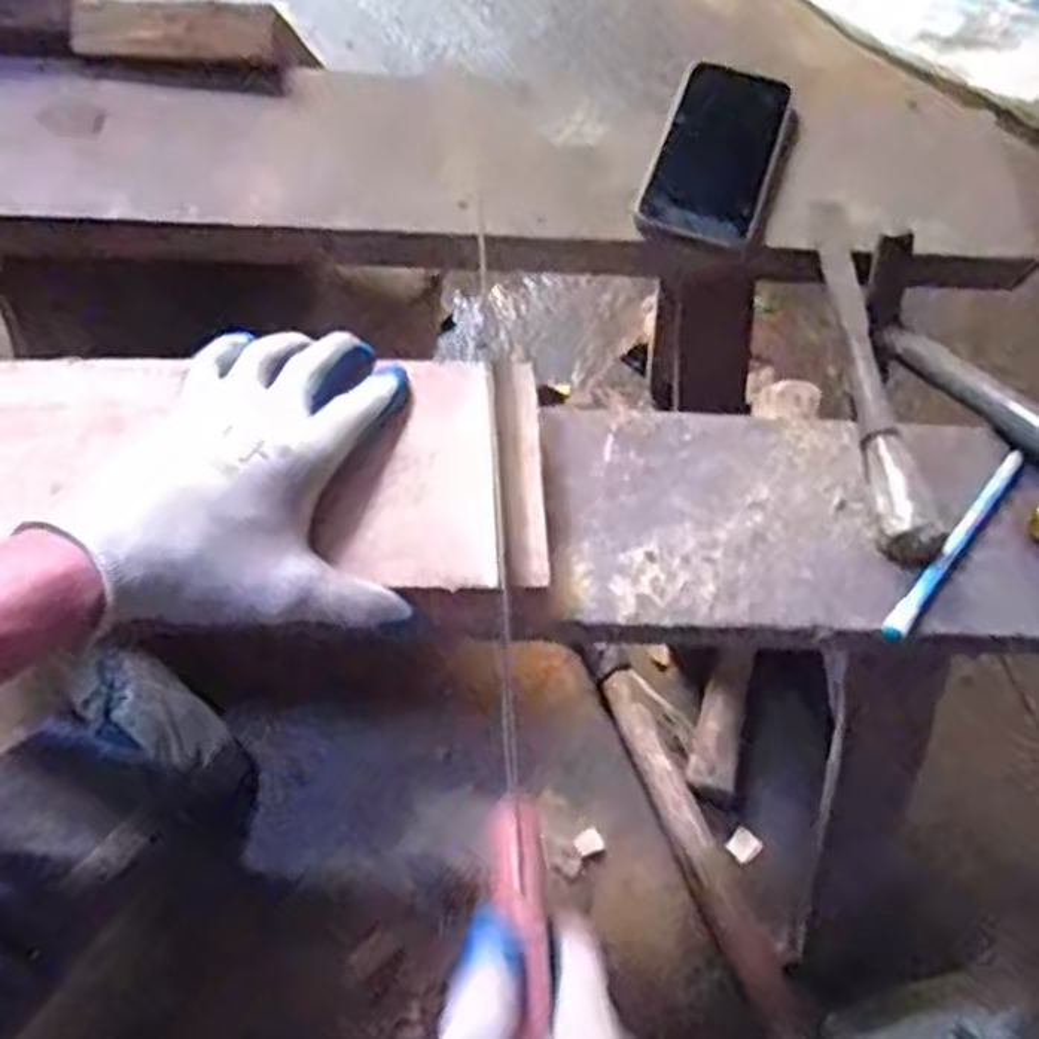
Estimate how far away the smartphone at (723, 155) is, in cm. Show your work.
Edge pixels: (745, 71), (690, 240)
True size across the line of sight: about 11.8 cm
Size in the image = sqrt((745 - 690)^2 + (240 - 71)^2) = 178 px
Focal length: about 980 px
Distance from the camera = focal length * true size / size in the image = 980 * 11.8 / 178 = 65.0 cm
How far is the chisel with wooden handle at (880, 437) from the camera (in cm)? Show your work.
Edge pixels: (818, 251), (922, 565)
True size across the line of sight: about 18.8 cm
Size in the image = sqrt((922 - 818)^2 + (565 - 251)^2) = 331 px
Distance from the camera = focal length * true size / size in the image = 980 * 18.8 / 331 = 55.7 cm
